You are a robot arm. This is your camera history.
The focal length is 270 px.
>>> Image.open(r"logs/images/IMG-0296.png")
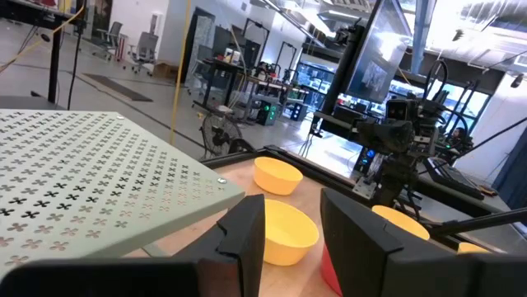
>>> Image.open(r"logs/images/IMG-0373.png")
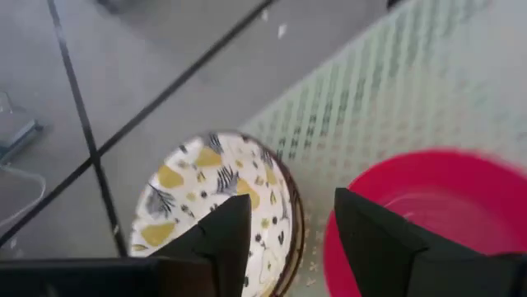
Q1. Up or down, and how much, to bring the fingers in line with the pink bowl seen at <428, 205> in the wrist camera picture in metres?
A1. 0.037 down

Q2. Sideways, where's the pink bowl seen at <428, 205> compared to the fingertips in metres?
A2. 0.096 to the right

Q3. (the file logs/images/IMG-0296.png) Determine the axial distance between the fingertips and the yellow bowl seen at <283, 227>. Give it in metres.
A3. 0.276

